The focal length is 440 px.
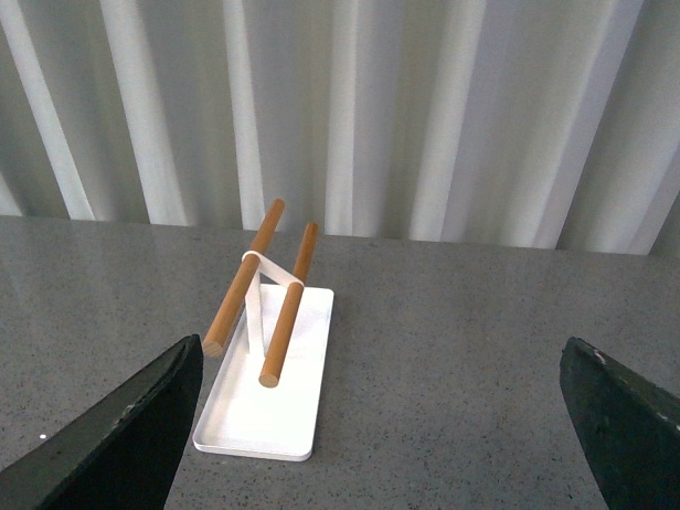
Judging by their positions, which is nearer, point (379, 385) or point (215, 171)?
point (379, 385)

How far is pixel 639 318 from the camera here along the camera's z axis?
0.577m

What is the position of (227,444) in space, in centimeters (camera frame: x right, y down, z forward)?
(-9.9, 16.8, 38.6)

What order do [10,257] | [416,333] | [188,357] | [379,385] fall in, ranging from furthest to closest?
[10,257] > [416,333] > [379,385] > [188,357]

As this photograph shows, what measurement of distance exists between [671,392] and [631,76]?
1.373 feet

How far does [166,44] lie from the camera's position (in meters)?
0.589

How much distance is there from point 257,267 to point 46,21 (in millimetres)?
490

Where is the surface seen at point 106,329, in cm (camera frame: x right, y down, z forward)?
(-27.5, 8.8, 51.3)

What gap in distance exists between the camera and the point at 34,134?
68.9cm

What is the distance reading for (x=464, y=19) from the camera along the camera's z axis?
54.4cm

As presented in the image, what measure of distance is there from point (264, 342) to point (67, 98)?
0.476m

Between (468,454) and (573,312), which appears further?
(573,312)

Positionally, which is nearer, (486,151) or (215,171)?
(486,151)

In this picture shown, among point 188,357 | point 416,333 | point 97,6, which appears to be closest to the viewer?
point 188,357

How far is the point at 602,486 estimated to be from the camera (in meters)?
0.086

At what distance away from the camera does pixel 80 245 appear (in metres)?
0.677

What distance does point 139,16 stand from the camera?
556mm

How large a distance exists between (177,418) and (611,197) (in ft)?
2.528

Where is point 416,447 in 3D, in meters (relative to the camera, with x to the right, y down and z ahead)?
(0.069, 0.174, 0.394)

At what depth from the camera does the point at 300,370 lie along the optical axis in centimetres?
46.7

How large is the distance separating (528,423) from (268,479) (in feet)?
0.820

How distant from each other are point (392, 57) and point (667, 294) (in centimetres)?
51.5

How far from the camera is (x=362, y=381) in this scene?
459mm
